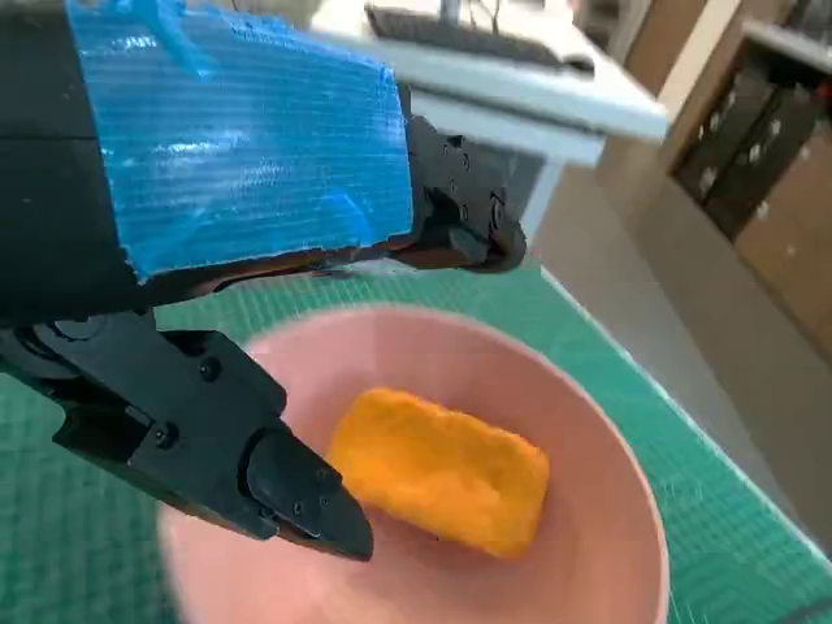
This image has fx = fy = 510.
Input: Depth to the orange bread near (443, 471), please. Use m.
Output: 0.263 m.
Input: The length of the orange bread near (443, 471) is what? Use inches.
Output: 4.4 in.
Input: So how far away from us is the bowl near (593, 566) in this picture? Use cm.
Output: 22.7 cm.
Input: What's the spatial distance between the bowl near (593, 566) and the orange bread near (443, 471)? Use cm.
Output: 8.1 cm.
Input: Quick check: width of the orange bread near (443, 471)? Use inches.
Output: 2.4 in.
